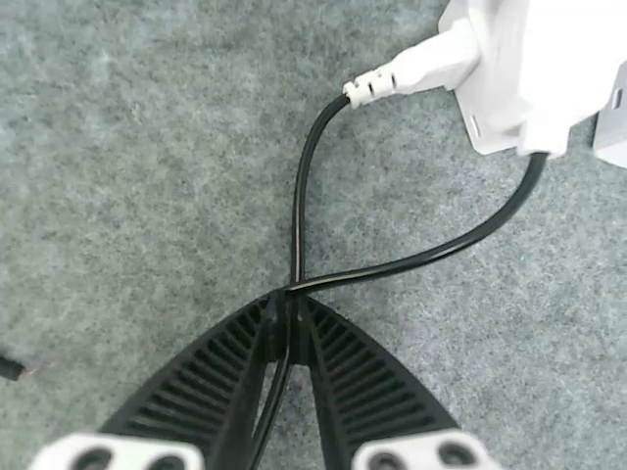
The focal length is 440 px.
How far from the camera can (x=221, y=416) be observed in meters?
0.085

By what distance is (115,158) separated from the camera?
13.0 centimetres

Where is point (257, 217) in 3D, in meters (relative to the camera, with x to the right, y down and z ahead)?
(-0.020, -0.005, 0.136)

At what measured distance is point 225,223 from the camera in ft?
0.441

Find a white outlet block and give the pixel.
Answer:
(534, 59)

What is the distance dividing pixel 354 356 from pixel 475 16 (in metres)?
0.099

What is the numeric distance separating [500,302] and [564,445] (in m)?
0.053

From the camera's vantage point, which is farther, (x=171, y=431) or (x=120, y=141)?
(x=120, y=141)

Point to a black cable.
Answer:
[299,196]

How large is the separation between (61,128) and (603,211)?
179 mm

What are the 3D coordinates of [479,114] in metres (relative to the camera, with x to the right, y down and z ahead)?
(0.049, -0.038, 0.139)

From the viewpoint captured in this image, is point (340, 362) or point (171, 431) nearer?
point (171, 431)

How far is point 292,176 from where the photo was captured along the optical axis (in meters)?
0.139

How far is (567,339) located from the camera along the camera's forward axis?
6.00 inches

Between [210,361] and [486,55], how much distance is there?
10.8 centimetres

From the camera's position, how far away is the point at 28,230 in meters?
0.125

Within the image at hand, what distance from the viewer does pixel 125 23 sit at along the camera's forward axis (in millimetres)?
133

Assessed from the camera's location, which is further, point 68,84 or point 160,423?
point 68,84

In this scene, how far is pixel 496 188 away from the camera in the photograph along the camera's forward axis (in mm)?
151
